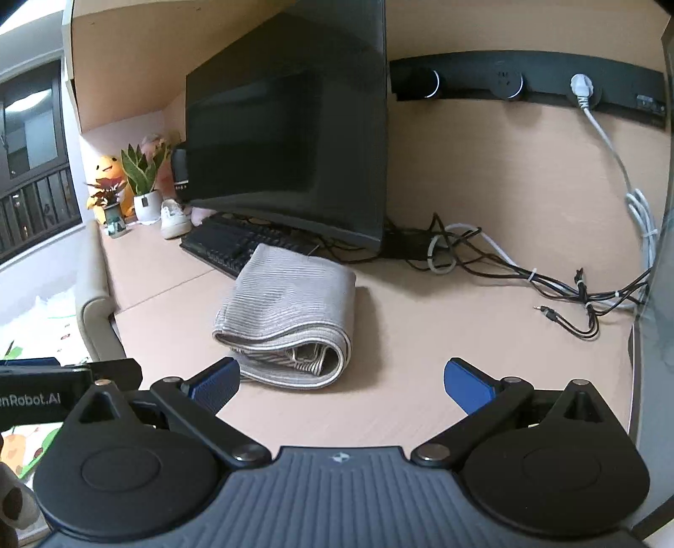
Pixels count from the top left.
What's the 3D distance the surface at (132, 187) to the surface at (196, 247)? 77.4 centimeters
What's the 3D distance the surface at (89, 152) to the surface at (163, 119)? 49.4 centimeters
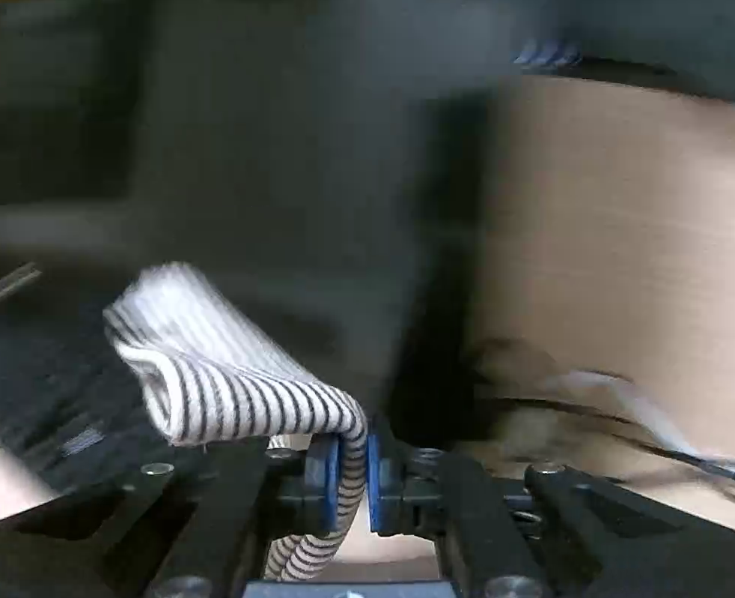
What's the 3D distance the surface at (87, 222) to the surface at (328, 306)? 21.5 centimeters
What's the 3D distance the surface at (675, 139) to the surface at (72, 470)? 48.5 centimeters
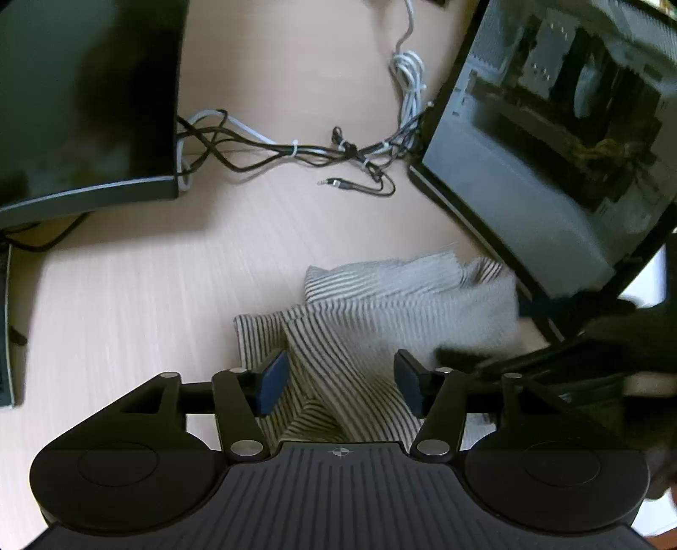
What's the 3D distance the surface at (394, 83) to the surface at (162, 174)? 39.2 centimeters
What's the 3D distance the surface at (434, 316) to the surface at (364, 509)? 17.5 centimeters
